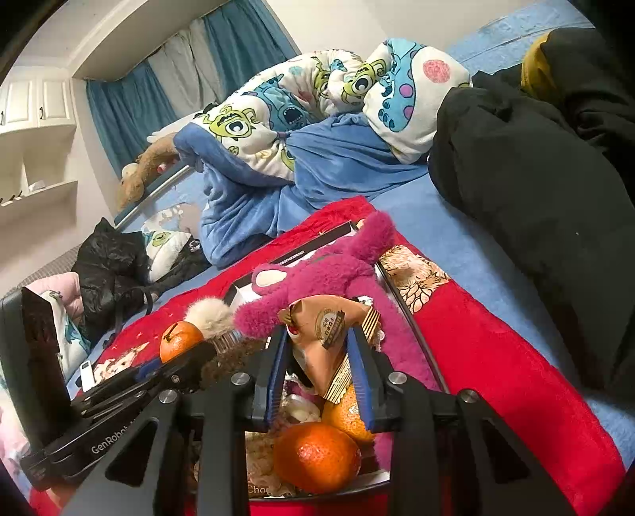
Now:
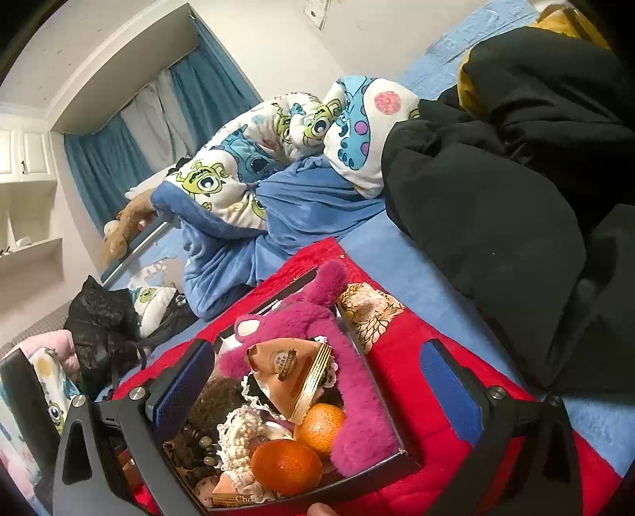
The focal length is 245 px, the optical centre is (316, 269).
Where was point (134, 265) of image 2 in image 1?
[150, 209]
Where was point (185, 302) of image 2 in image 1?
[199, 248]
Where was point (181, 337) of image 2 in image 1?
[192, 284]
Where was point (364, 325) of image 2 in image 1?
[403, 290]
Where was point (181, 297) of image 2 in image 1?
[195, 243]
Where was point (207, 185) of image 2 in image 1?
[236, 129]
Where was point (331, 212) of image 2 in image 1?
[364, 170]
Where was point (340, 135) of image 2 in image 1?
[383, 95]
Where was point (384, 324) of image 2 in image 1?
[427, 293]
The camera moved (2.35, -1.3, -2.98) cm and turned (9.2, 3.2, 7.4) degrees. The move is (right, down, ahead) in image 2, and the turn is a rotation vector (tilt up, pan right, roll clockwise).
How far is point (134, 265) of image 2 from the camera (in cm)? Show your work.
In image 1: (150, 209)
Lens distortion: too large to triangulate
Depth by eye ≈ 116.4 cm
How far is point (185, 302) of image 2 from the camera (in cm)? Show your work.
In image 1: (199, 248)
Lens distortion: too large to triangulate
Depth by eye ≈ 99.4 cm
